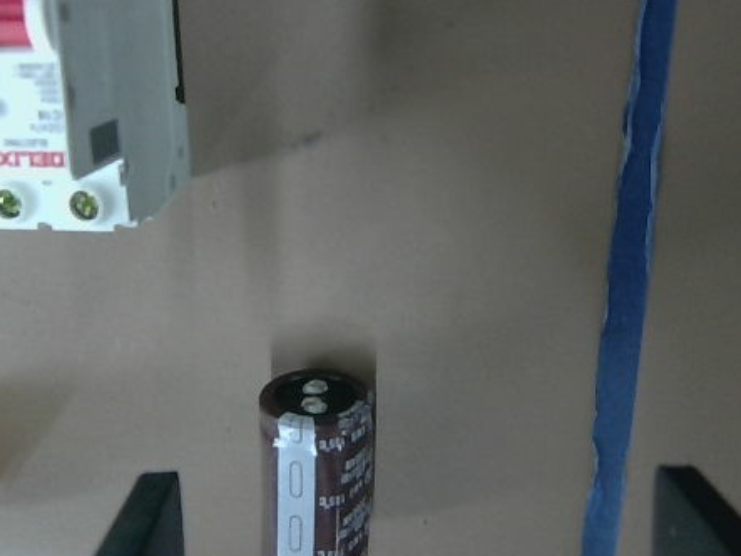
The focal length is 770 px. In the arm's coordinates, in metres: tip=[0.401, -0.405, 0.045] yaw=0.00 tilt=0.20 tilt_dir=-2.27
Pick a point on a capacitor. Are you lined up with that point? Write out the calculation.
Capacitor: pixel (318, 414)
Where the gripper would land: (421, 362)
Gap right in the image: about -0.026 m
Gap up in the image: about -0.005 m
Image right, in the arm's axes = (cos(yaw), sin(yaw)) = (cos(0.00), sin(0.00)) = (1.000, 0.000)
Image up, in the arm's axes = (-sin(yaw), cos(yaw)) = (0.000, 1.000)
Move = gap right * image right + gap up * image up = -0.026 * (1.000, 0.000) + (-0.005) * (0.000, 1.000) = (-0.026, -0.005) m
Goal = tip + move = (0.401, -0.405) + (-0.026, -0.005) = (0.375, -0.410) m
Length of the move = sqrt((-0.026)^2 + (-0.005)^2) = 0.026 m
Lined up (within 0.02 m)? 0.026 >= 0.02, so no
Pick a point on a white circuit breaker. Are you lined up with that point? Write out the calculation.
White circuit breaker: pixel (20, 29)
Where the gripper would land: (421, 362)
Gap right in the image: about -0.069 m
Gap up in the image: about 0.093 m
Image right, in the arm's axes = (cos(yaw), sin(yaw)) = (cos(0.00), sin(0.00)) = (1.000, 0.000)
Image up, in the arm's axes = (-sin(yaw), cos(yaw)) = (0.000, 1.000)
Move = gap right * image right + gap up * image up = -0.069 * (1.000, 0.000) + 0.093 * (0.000, 1.000) = (-0.069, 0.093) m
Goal = tip + move = (0.401, -0.405) + (-0.069, 0.093) = (0.332, -0.312) m
Length of the move = sqrt((-0.069)^2 + 0.093^2) = 0.116 m
Lined up (within 0.02 m)? 0.116 >= 0.02, so no
